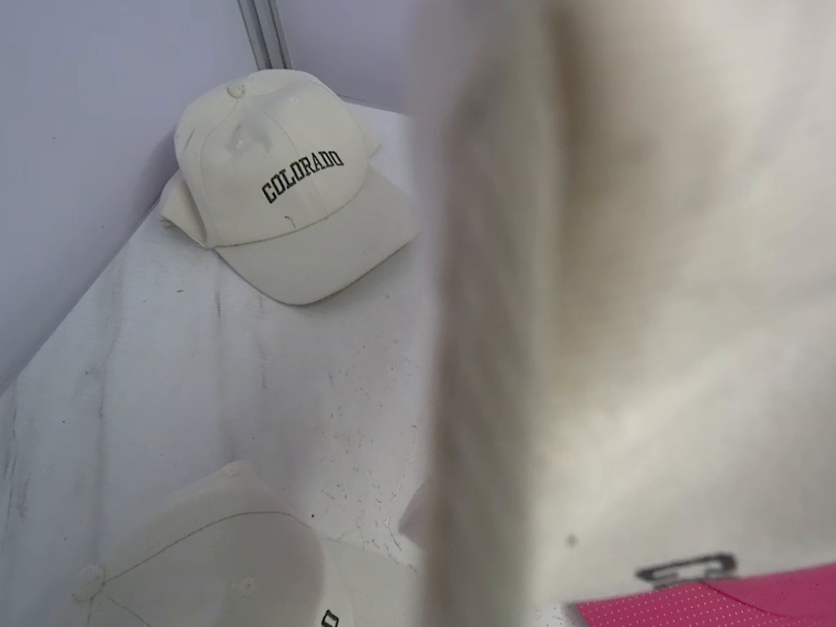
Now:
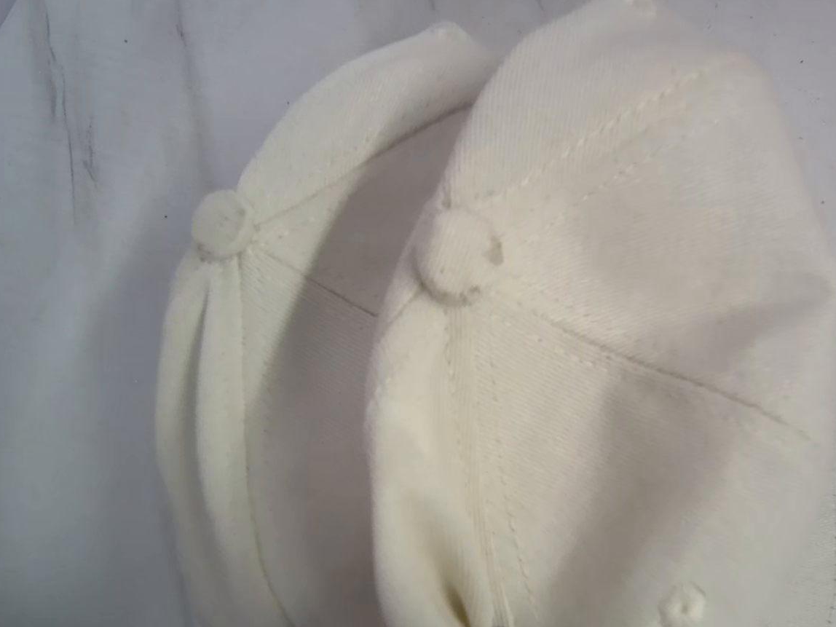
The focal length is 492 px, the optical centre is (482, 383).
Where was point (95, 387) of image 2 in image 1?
out of view
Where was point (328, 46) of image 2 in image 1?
[194, 417]
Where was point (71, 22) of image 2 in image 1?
[30, 411]
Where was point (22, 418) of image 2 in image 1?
out of view
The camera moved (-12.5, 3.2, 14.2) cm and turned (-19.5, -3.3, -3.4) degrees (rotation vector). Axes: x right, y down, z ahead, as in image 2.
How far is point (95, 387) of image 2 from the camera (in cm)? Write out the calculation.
Same point in image 1: out of view, so can't triangulate
Estimated depth ≈ 19.8 cm
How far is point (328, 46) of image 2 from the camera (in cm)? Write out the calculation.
Same point in image 1: (194, 417)
Lens distortion: small, but non-square pixels can throw off triangulation
Estimated depth ≈ 23.3 cm
